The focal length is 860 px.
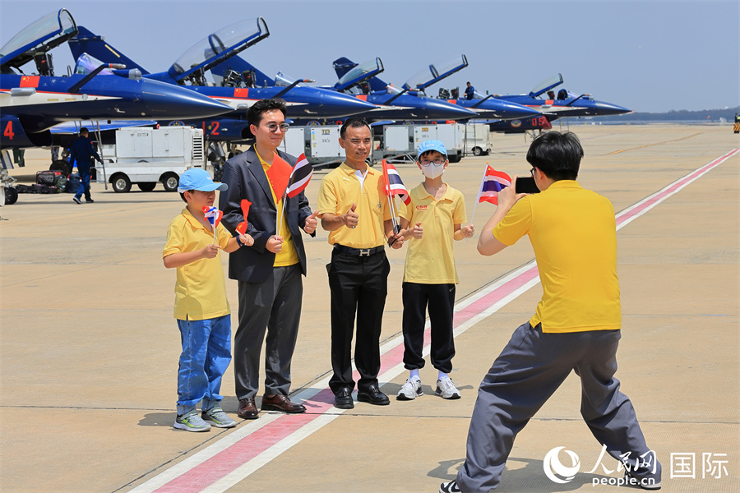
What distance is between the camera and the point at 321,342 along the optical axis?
7.46 m

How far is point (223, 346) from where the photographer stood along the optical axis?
5.34m

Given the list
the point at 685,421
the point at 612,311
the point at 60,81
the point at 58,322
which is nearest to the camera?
the point at 612,311

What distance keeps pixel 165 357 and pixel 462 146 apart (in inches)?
1708

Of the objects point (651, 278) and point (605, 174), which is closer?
point (651, 278)

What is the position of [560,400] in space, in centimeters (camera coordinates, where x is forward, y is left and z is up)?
(554, -123, -100)

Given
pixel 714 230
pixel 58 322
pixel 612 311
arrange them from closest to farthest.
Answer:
pixel 612 311 < pixel 58 322 < pixel 714 230

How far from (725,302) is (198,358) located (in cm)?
567

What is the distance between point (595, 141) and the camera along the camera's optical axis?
70125 millimetres

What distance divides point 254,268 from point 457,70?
42071 mm

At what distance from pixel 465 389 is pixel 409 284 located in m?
0.82

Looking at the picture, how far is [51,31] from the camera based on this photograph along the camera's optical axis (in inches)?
934

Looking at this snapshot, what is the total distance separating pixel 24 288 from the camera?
34.5ft

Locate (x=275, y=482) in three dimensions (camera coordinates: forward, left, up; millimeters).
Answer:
(4238, 465, -1168)

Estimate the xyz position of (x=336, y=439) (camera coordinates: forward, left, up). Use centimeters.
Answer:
(493, 19, -111)

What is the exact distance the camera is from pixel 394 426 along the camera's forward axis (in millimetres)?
5172

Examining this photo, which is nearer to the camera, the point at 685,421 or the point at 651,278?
the point at 685,421

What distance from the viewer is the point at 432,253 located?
592 cm

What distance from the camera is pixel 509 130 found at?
6109 centimetres

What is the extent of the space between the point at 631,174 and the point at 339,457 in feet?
86.1

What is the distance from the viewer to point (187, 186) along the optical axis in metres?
5.22

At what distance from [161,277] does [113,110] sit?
50.8 ft

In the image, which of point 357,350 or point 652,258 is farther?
point 652,258
